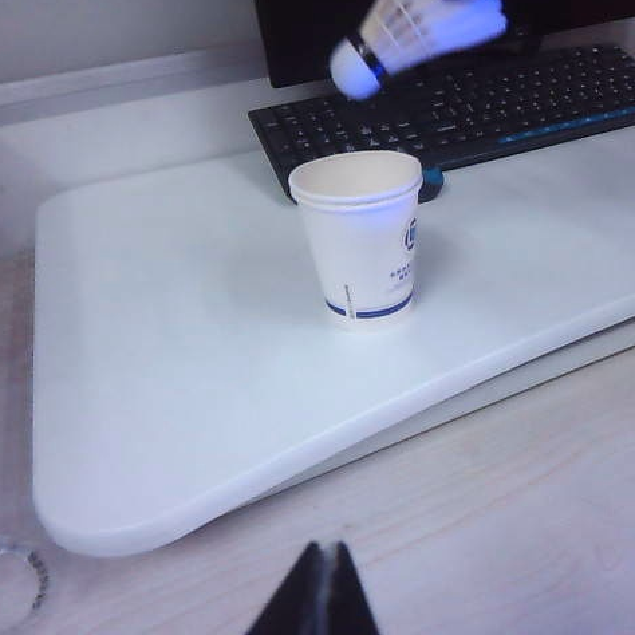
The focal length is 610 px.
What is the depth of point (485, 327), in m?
0.366
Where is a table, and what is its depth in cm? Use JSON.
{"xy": [190, 354], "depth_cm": 36.4}
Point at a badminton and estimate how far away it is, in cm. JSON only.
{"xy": [411, 32], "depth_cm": 30.8}
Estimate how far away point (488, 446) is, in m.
0.362
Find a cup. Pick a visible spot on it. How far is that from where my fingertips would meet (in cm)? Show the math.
Where the fingertips would meet: at (329, 558), depth ≈ 9.5 cm
Cup: at (358, 237), depth ≈ 32.3 cm
Ahead = object depth - fingertip depth = 32.3 - 9.5 = 22.8 cm
Right of the fingertips ≈ -0.7 cm
Down from the fingertips ≈ -7.9 cm
Straight-line distance = sqrt(ahead^2 + right^2 + down^2) = sqrt(22.8^2 + (-0.7)^2 + (-7.9)^2) = 24.1 cm
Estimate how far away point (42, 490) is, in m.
0.284
